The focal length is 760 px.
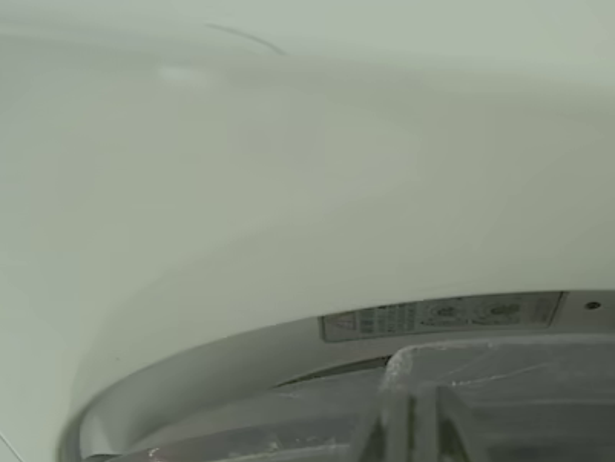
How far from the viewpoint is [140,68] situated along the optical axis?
0.132 metres

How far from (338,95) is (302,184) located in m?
0.024

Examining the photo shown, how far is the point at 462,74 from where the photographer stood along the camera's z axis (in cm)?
12.9

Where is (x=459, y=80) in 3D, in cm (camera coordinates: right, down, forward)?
(2.6, -2.5, 13.0)

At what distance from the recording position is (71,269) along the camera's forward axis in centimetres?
18.5

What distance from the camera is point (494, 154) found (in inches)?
5.54

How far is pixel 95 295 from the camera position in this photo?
0.193m

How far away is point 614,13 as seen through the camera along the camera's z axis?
5.03 inches

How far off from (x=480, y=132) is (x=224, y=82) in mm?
45

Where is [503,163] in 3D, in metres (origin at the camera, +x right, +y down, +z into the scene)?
(0.037, -0.013, 0.142)

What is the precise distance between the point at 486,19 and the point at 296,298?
0.264 feet

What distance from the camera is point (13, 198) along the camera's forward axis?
165 mm

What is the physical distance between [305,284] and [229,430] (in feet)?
0.132

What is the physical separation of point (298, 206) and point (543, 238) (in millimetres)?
51

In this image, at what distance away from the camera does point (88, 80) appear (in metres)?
0.136

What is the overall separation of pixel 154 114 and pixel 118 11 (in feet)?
0.063

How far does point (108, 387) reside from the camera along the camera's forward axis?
0.225 metres

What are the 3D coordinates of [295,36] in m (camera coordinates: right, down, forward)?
(-0.002, -0.031, 0.128)
